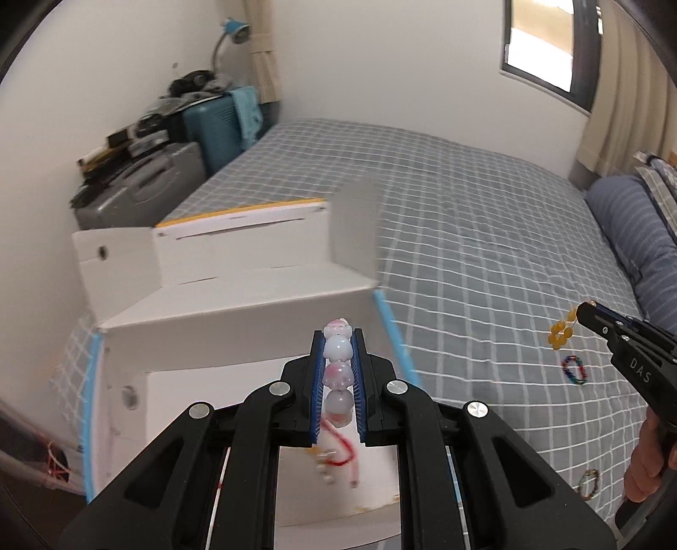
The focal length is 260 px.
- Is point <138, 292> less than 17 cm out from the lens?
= no
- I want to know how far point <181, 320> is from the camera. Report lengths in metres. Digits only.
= 0.234
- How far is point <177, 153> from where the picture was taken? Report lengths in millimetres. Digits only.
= 638
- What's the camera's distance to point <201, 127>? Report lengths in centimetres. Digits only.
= 69.6
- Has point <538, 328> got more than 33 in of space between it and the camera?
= no
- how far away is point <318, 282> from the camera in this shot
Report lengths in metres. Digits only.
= 0.302
